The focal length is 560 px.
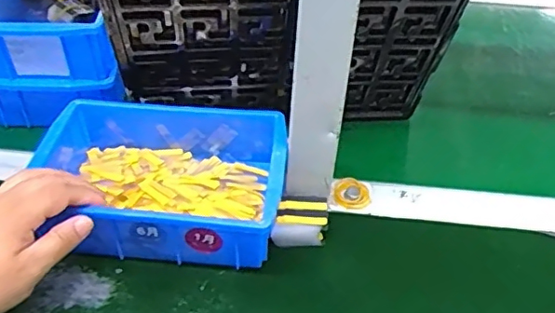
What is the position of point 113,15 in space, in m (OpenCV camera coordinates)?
(-0.132, -0.113, 0.446)

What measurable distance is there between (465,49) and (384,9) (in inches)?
11.30

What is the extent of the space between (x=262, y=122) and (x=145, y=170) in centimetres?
11.4

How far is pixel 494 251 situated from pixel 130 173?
32.4cm

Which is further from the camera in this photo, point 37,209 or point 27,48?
point 27,48

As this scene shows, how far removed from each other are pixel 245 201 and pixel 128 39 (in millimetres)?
171

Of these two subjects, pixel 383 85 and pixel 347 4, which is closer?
pixel 347 4

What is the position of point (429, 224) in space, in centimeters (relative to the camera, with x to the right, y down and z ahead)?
(13.6, 6.1, 49.7)

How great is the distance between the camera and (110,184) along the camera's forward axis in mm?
486

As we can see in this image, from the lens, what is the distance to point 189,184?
49.7cm

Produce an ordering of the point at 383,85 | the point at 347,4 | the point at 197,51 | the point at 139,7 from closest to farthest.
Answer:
the point at 347,4, the point at 139,7, the point at 197,51, the point at 383,85

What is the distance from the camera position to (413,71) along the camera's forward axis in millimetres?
543

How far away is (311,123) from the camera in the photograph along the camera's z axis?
0.440 meters

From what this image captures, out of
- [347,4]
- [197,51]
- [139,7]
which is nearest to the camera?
[347,4]

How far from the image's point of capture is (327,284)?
17.57 inches

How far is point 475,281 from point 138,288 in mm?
270

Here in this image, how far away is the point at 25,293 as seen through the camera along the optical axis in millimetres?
368

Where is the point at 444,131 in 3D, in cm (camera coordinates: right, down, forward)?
(18.0, -2.7, 60.1)

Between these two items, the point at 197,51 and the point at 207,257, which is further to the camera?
the point at 197,51

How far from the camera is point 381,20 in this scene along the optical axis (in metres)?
0.479

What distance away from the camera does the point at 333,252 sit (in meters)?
0.469

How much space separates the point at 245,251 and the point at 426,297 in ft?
0.480

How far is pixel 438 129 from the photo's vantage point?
0.603 metres
